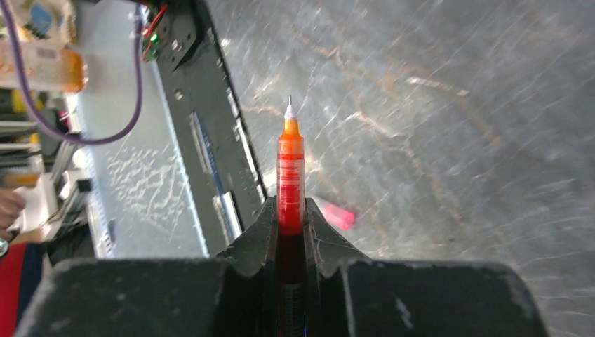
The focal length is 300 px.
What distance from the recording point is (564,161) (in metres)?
0.13

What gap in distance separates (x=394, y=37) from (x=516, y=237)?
127 mm

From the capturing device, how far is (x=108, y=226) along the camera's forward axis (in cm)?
58.0

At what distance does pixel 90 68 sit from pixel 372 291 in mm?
696

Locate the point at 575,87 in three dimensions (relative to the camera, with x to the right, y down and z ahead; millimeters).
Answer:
(120, -35, 130)

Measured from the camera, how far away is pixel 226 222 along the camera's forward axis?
1.017 feet

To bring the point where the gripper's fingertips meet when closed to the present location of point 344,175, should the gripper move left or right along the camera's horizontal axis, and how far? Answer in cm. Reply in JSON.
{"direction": "right", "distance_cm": 3.5}

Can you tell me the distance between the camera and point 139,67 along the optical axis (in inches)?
16.54

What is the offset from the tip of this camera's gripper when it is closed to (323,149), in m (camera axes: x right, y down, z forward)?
(0.021, -0.032, 0.073)

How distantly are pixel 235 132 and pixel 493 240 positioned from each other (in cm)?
22.2

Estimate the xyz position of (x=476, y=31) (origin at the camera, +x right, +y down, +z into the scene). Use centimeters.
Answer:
(9.1, -7.0, 15.2)

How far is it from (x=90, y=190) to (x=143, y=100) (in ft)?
1.08

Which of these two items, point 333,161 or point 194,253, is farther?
point 194,253

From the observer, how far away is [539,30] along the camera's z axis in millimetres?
136

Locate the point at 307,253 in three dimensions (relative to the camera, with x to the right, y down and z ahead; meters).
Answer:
(0.003, 0.023, 0.084)

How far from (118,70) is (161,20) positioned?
174mm

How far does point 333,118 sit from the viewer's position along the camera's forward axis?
21.5 centimetres

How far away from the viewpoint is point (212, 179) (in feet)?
1.05

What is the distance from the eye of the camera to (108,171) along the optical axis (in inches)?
21.56

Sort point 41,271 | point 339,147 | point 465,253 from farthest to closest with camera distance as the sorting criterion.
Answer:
point 41,271 → point 339,147 → point 465,253

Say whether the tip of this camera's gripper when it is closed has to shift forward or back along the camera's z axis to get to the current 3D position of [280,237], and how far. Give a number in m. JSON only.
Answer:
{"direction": "back", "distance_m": 0.056}

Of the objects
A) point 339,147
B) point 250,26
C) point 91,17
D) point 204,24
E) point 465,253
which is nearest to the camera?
point 465,253

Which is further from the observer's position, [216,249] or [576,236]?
[216,249]

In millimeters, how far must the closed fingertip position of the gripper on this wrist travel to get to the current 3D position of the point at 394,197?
75

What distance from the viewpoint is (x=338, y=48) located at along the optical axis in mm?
207

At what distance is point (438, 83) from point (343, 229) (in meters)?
0.11
